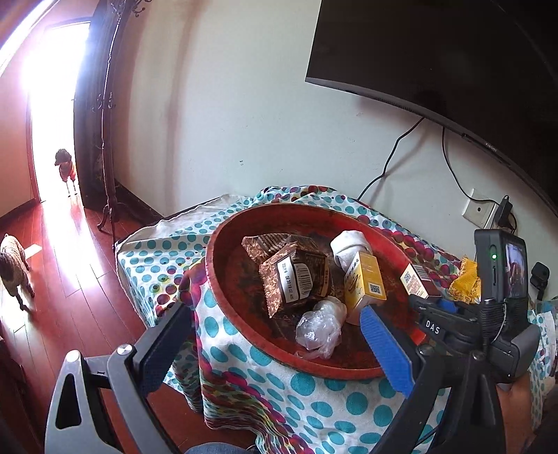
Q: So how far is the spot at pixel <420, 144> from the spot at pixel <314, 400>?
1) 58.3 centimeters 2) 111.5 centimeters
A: 1)
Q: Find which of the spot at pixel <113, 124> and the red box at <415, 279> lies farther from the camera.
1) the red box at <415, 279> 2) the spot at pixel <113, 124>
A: 2)
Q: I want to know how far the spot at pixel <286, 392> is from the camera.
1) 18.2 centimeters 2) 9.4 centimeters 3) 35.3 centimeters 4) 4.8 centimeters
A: 1)
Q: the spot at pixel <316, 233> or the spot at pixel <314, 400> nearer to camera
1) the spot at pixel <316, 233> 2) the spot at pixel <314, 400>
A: 2)
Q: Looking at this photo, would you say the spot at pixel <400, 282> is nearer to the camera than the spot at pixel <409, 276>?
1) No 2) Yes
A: 1)
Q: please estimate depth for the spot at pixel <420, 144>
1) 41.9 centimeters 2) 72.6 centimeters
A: 1)
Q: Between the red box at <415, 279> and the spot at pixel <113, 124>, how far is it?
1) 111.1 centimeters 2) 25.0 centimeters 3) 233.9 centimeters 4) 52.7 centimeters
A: 3)
